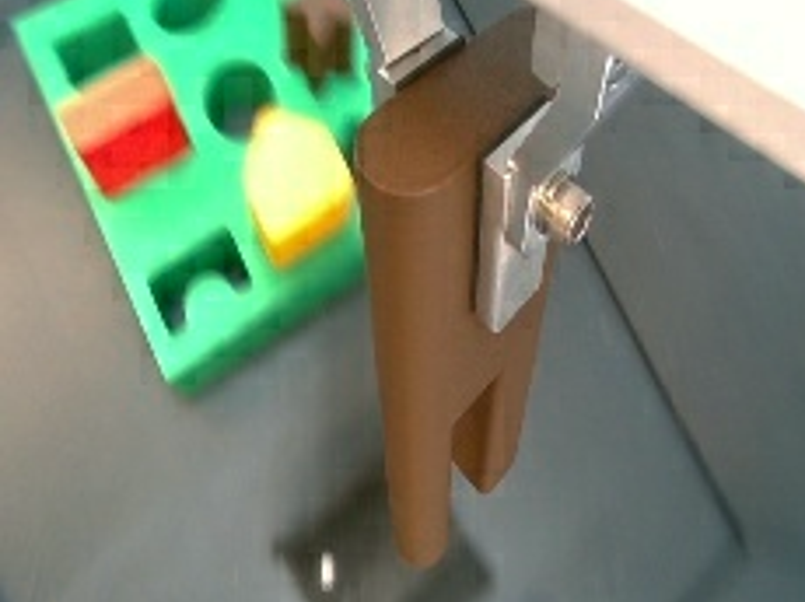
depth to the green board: 37.6 centimeters
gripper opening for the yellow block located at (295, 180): 6.1 centimeters
